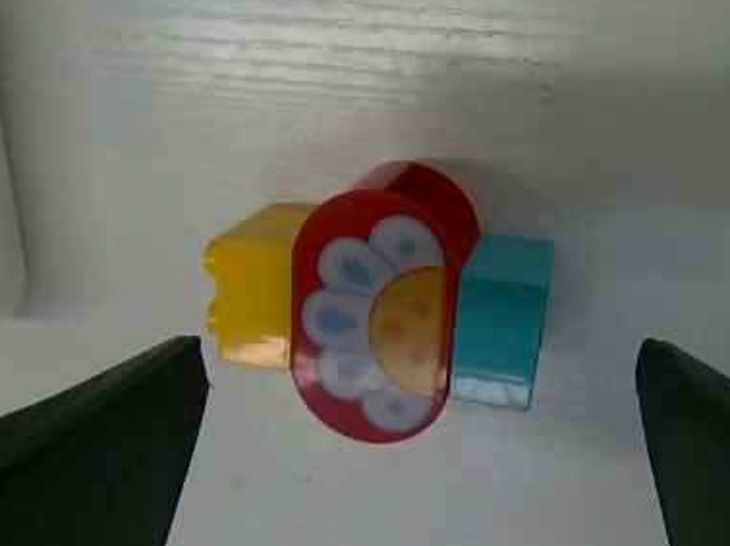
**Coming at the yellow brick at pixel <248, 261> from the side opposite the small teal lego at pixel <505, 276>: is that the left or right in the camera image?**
Left.

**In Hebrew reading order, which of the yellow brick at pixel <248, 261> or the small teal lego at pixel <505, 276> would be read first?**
The small teal lego.

